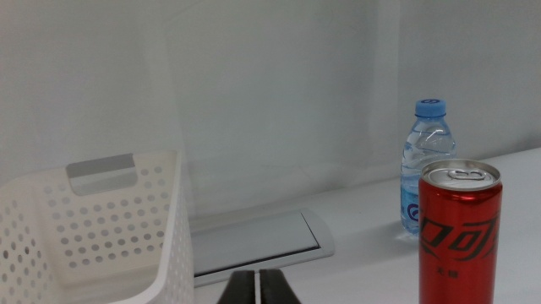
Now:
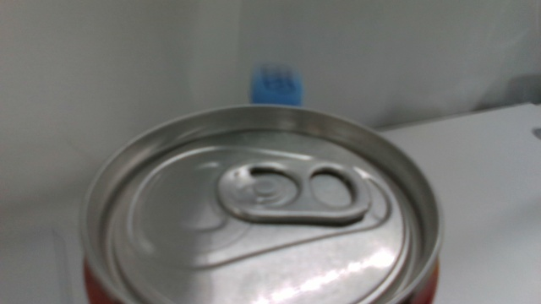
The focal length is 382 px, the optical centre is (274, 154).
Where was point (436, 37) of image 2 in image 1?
out of view
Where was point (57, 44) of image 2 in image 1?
[322, 86]
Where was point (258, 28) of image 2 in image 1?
[421, 70]
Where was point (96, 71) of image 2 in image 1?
[337, 99]
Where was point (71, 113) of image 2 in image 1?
[322, 123]
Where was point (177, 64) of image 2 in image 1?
[375, 94]
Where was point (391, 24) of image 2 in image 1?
[515, 60]
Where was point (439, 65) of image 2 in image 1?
out of view
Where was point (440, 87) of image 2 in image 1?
out of view
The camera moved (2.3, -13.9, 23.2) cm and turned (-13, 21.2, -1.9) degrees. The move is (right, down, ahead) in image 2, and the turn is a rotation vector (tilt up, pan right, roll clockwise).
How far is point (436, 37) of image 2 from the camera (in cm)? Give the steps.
Match in image 1: out of view, so can't triangulate
Estimated depth ≈ 45.3 cm
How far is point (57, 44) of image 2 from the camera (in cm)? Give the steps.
Match in image 1: (322, 86)
Lens distortion: small
Corrected for the turn = (322, 86) rotated by (13, -21.2, 1.9) degrees = (180, -13)
Disparity in x = 180 − 57 = 123 px
Pixels from centre = 180 − 274 = -94 px
Depth = (focal length × move right − pixels from centre × move ahead) / disparity = (382 × 2.3 − (-94) × 23.2) / 123 = (878.6 − (-2180.8)) / 123 = 3059.4 / 123 = 24.9 cm
